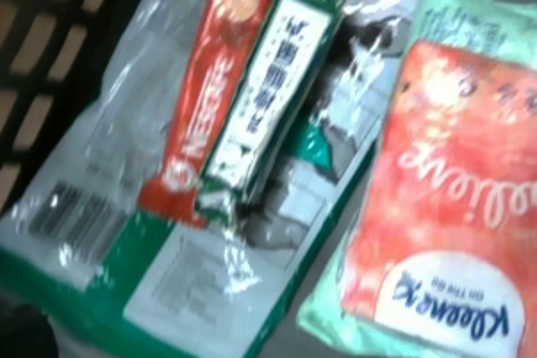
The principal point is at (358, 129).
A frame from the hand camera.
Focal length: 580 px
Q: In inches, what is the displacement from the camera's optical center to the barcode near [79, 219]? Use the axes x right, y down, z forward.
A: [-5.0, 1.6, 10.5]
